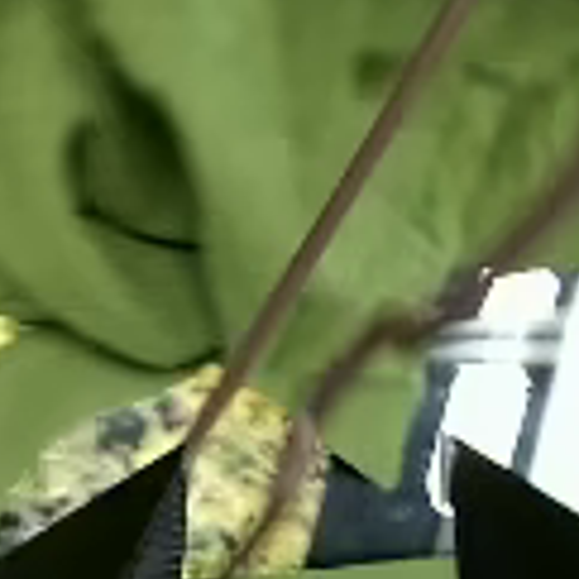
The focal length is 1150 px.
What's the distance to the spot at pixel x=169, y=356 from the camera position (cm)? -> Close to 25.6 cm.
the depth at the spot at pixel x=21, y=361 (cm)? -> I'd say 27.3 cm.
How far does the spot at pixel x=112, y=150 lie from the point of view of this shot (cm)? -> Roughly 24.1 cm.
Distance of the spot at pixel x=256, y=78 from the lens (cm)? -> Roughly 22.7 cm from the viewpoint.
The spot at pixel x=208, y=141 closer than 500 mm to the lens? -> Yes.
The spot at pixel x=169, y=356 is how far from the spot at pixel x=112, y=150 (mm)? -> Straight line: 48 mm.
